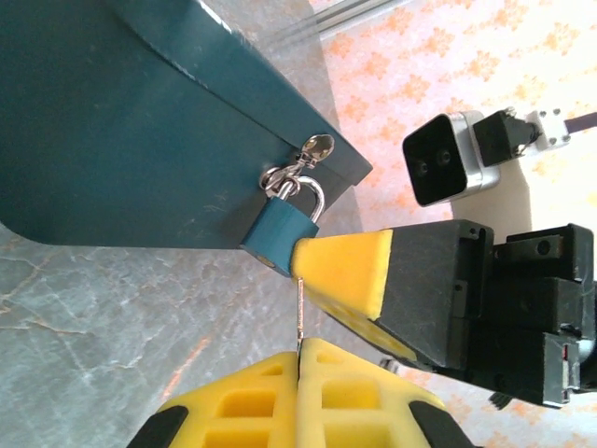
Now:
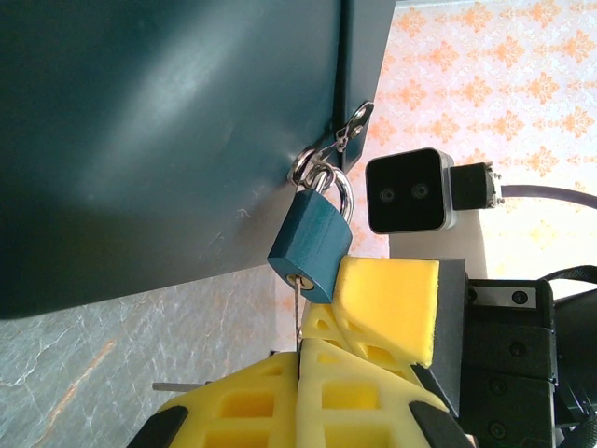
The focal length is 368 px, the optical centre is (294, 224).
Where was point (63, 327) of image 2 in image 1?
[161, 323]
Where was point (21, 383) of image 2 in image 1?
[133, 366]
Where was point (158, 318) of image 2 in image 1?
[247, 320]
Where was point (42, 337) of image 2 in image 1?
[144, 330]
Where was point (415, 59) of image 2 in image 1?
[477, 28]
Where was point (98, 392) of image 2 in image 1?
[200, 381]
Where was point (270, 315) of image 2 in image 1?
hidden
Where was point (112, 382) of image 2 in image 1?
[212, 373]
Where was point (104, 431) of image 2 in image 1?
hidden
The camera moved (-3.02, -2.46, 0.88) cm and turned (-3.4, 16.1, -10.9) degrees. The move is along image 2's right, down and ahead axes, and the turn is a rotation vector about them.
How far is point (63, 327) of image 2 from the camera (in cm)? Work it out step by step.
Same point in image 1: (161, 323)
Lens distortion: small
Corrected for the turn = (161, 323) rotated by (3.4, -16.1, 10.9) degrees = (12, 273)
Parallax in y = 273 − 327 = -54 px
Pixels from centre = 273 − 224 = 49 px
Depth = (focal length × move down − pixels from centre × move ahead) ÷ parallax = (368 × (-2.46) − 49 × 0.88) ÷ (-54) = (-905.28 − 43.12) ÷ (-54) = -948.4 ÷ (-54) = 17.6 cm
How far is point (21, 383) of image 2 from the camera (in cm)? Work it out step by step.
Same point in image 1: (133, 366)
Lens distortion: small
Corrected for the turn = (133, 366) rotated by (3.4, -16.1, 10.9) degrees = (-35, 318)
Parallax in y = 318 − 383 = -65 px
Pixels from centre = 318 − 224 = 94 px
Depth = (focal length × move down − pixels from centre × move ahead) ÷ parallax = (368 × (-2.46) − 94 × 0.88) ÷ (-65) = (-905.28 − 82.72) ÷ (-65) = -988 ÷ (-65) = 15.2 cm
